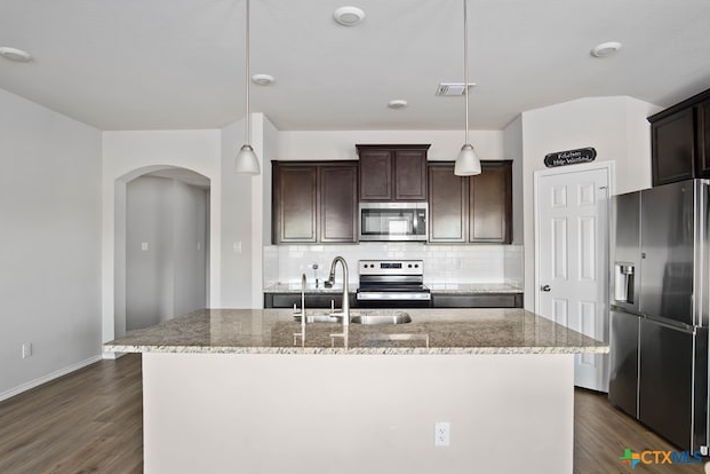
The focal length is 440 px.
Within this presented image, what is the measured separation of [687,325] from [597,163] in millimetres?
1631

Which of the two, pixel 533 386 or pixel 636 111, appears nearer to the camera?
pixel 533 386

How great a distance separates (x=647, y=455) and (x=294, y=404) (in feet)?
7.31

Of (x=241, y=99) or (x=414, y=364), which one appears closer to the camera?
(x=414, y=364)

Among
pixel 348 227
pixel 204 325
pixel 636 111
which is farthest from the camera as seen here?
pixel 348 227

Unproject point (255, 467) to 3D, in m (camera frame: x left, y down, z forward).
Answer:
(0.49, 1.13, 2.13)

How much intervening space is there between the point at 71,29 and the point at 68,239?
2467mm

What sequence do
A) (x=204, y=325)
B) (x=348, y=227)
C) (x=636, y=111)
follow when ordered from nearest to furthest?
(x=204, y=325) → (x=636, y=111) → (x=348, y=227)

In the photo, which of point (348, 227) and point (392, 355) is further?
point (348, 227)

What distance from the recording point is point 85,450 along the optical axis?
2.74m

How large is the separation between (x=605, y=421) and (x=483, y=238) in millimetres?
2004

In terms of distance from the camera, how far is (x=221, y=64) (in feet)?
10.2

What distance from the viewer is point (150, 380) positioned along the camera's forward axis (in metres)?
2.14

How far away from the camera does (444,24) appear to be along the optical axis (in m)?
2.57

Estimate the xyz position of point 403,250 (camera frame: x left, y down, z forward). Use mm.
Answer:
(-541, 148, 4926)

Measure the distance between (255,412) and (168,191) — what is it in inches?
209

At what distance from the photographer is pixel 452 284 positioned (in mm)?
4858

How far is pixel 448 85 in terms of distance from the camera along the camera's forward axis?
350cm

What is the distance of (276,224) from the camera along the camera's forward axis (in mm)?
4631

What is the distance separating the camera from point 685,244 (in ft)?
8.90

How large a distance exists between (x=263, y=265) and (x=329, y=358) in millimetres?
2430

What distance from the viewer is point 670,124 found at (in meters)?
3.52

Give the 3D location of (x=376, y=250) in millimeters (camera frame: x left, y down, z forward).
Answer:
(-244, 148, 4931)
